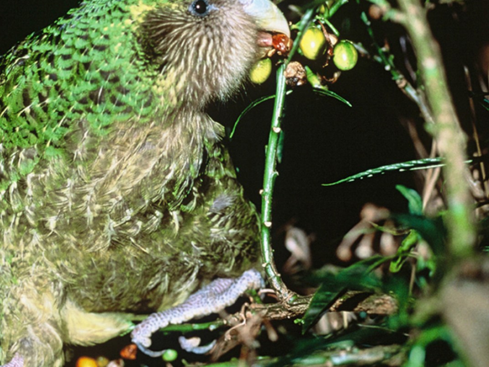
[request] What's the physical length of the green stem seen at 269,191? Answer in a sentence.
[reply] The object referred to as the green stem seen at 269,191 is roughly 145 mm long.
